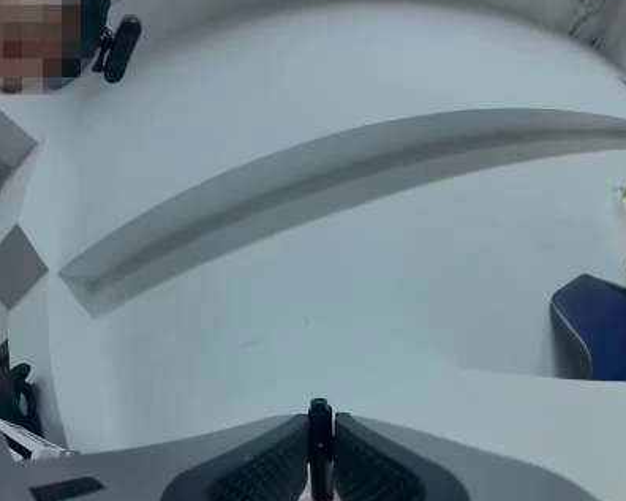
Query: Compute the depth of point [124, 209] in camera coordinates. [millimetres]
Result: 681 millimeters
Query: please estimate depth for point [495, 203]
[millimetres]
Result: 758 millimeters
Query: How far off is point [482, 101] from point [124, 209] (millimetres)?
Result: 1317 millimeters
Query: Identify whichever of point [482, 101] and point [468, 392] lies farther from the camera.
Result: point [482, 101]
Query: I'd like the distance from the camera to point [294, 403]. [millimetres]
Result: 552 millimeters
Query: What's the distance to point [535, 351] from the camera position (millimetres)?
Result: 523 millimeters
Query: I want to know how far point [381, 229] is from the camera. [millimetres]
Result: 744 millimeters
